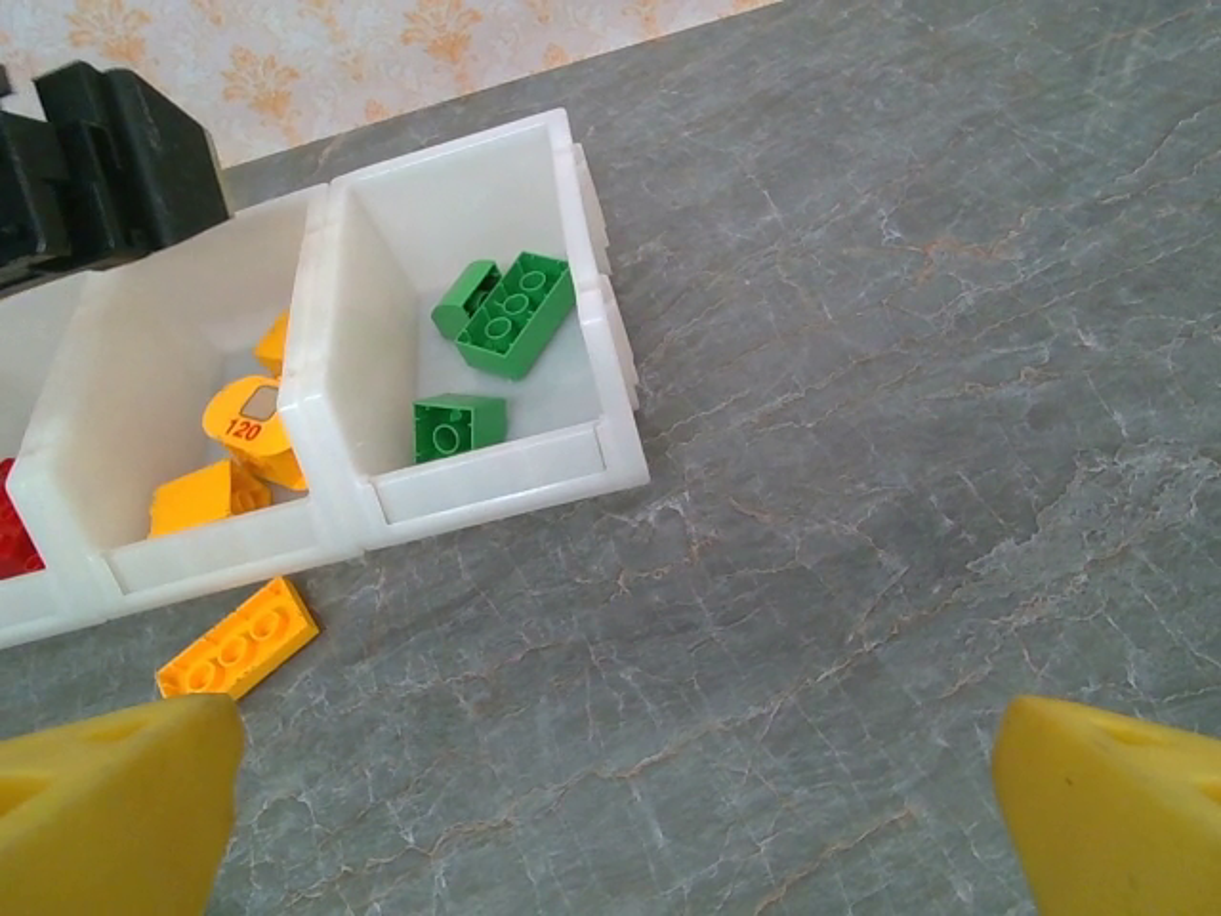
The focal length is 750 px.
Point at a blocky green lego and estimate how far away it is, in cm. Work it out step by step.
Position in the image: (510, 329)
Endpoints: (482, 369), (560, 260)
Span in the image = sqrt((560 - 482)**2 + (369 - 260)**2) = 134 px
Physical span ~ 6.8 cm
Depth = focal length * physical span / span in the image = 750 * 6.8 / 134 = 38.1 cm
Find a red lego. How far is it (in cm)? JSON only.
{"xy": [20, 558], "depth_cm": 36.1}
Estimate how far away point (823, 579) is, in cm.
27.8
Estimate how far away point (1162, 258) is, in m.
0.32
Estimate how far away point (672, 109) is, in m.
0.46
